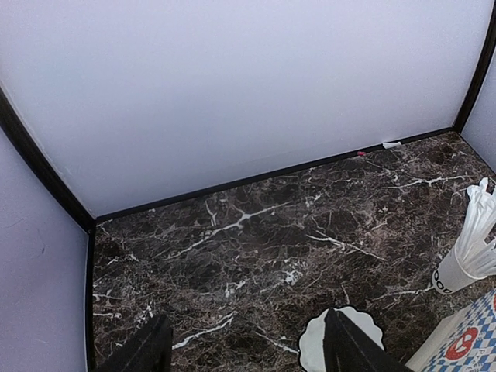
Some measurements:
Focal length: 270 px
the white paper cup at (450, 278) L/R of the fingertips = Right
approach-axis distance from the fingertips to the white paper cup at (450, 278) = 0.187 m
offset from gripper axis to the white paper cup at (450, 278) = Right 0.358 m and down 0.196 m
